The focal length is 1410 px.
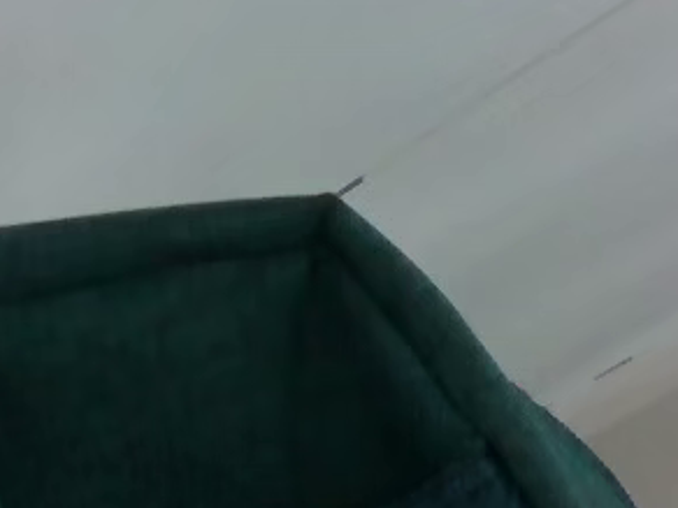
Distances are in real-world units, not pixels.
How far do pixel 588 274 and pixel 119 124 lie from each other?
1.774 ft

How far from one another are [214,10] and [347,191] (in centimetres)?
21.1

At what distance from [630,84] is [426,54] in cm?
16.8

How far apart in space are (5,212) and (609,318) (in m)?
0.689

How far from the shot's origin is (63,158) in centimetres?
54.7

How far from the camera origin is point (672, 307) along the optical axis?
3.961ft

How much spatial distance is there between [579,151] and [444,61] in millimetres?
191

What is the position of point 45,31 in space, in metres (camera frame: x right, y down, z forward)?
(-0.097, -0.074, 0.465)

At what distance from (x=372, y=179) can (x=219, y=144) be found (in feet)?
0.405

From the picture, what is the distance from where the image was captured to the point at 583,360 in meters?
1.247

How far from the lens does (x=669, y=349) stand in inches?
53.77

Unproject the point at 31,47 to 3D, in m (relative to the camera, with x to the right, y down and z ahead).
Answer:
(-0.103, -0.070, 0.469)

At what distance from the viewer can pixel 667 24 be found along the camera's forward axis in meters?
0.685

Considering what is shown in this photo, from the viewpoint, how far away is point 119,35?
1.599 ft

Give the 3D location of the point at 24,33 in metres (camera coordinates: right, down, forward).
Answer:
(-0.104, -0.073, 0.461)

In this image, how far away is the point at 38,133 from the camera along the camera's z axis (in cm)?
52.0

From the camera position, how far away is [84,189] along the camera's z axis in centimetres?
57.7

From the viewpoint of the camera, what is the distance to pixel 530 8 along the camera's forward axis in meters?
0.608

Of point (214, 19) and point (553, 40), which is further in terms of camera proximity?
point (553, 40)
